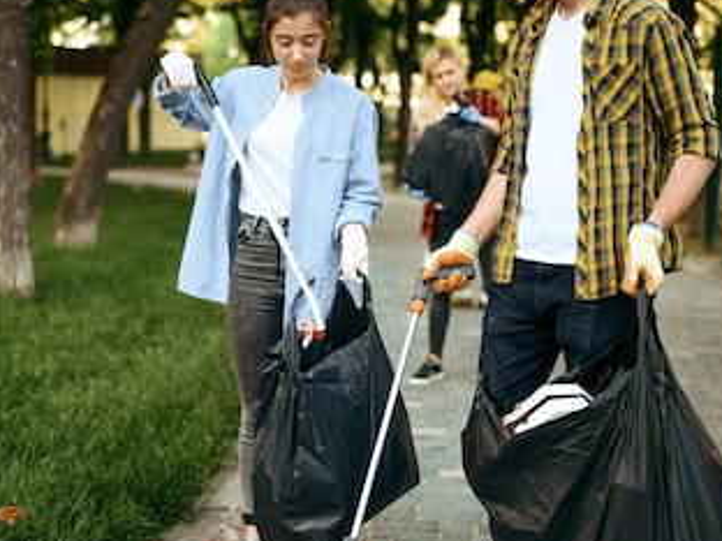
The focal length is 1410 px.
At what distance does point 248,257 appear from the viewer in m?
4.38

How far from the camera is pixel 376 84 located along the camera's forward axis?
4290 cm

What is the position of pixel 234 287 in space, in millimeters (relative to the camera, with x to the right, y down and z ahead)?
(-398, 55, 4428)

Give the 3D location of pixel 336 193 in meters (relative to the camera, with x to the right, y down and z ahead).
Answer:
(-0.07, -0.23, 4.25)

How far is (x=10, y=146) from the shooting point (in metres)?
10.6

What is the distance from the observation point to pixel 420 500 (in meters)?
5.51

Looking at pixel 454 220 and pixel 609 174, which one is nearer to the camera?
pixel 609 174

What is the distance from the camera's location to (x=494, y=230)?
4.09 m

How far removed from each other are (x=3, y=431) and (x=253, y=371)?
1958mm

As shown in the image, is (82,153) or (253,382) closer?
(253,382)

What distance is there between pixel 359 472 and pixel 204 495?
1.65m

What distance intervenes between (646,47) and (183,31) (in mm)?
44321

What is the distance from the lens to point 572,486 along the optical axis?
343 centimetres

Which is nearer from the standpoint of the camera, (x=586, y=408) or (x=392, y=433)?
(x=586, y=408)

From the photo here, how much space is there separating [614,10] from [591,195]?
19.0 inches

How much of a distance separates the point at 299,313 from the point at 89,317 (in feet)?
17.9

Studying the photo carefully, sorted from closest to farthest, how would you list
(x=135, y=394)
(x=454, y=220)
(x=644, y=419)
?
(x=644, y=419) < (x=135, y=394) < (x=454, y=220)

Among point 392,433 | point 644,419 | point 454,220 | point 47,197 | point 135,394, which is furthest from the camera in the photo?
point 47,197

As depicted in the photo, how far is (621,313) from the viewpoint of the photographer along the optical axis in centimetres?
382

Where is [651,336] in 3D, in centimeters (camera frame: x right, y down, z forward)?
(71, 16, 352)

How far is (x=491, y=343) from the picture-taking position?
4026mm

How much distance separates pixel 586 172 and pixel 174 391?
3669mm

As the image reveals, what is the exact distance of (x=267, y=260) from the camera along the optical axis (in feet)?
14.3
